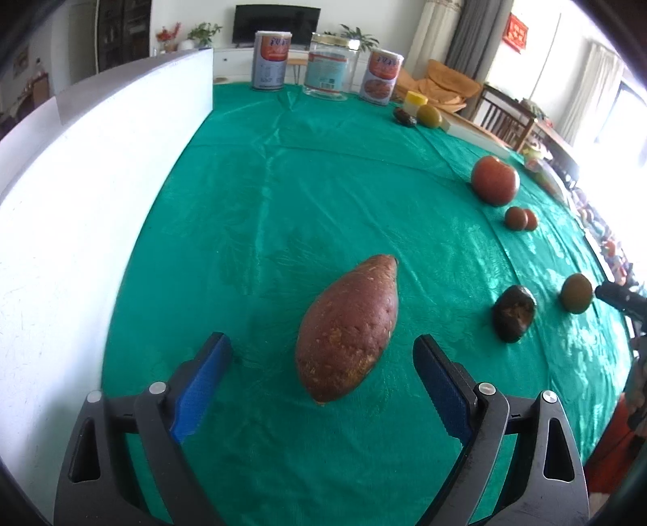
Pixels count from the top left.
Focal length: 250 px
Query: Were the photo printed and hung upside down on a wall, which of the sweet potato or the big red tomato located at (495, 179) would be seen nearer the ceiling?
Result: the sweet potato
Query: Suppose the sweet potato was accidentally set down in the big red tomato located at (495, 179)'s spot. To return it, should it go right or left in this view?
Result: left
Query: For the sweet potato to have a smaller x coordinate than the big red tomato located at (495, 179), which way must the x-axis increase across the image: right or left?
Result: right
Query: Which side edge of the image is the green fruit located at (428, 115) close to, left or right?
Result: right
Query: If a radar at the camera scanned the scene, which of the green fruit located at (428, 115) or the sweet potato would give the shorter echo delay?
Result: the sweet potato
